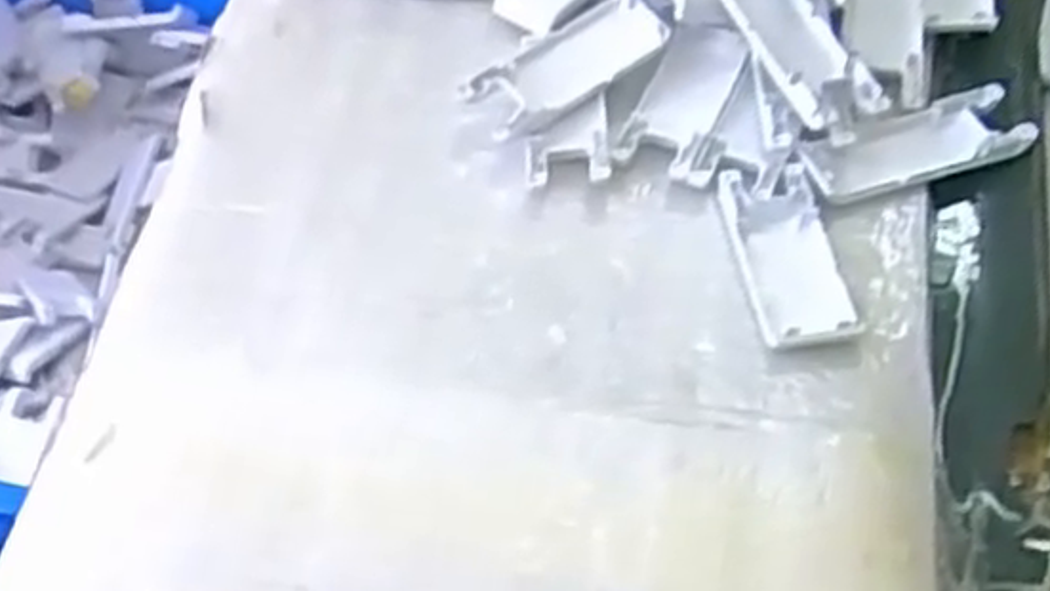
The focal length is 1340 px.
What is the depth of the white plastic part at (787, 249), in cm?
59.7
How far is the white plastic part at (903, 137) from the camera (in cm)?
62.9
